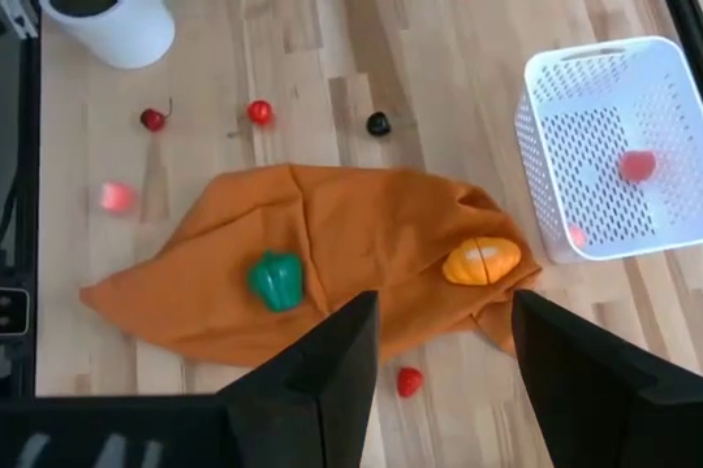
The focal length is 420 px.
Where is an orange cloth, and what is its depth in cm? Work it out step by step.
Location: (372, 222)
Endpoints: (113, 274), (527, 250)
Size in pixels = sqrt((527 - 113)^2 + (274 - 250)^2) = 415 px
Actual size ≈ 38.7 cm
Depth = focal length * actual size / size in pixels = 420 * 38.7 / 415 = 39.2 cm
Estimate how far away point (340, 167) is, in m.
0.446
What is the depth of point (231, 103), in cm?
46.1
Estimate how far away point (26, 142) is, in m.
0.449
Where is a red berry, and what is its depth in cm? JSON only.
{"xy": [410, 377], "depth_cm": 38.1}
